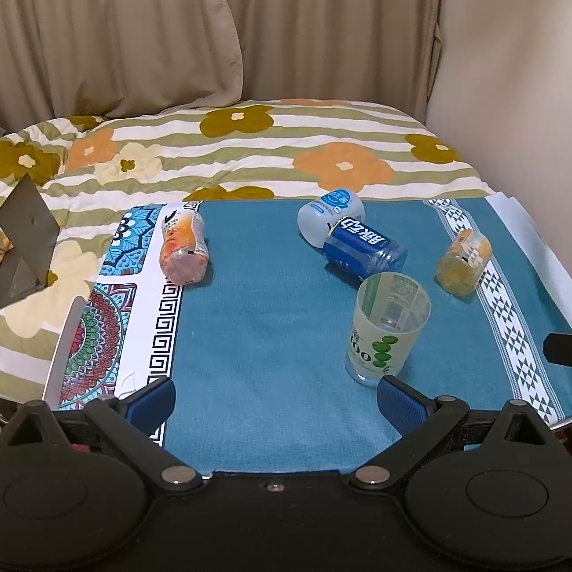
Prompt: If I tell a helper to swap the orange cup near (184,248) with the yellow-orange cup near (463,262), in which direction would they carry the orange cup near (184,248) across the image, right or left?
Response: right

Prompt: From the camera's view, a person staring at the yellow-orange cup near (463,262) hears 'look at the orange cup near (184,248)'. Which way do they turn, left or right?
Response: left

